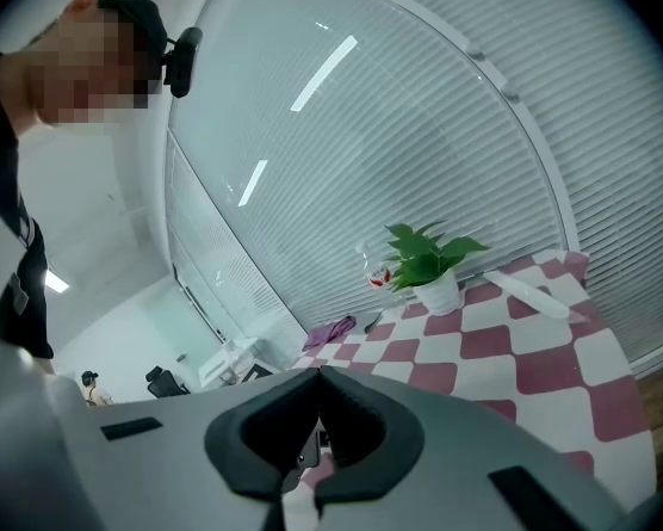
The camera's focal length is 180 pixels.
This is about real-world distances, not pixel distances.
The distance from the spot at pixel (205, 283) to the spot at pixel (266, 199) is 60.4 inches.
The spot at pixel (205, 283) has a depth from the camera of 66.3 inches.
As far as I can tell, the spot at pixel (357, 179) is 19.2 inches from the camera.
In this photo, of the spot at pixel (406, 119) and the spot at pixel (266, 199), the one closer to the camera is the spot at pixel (406, 119).
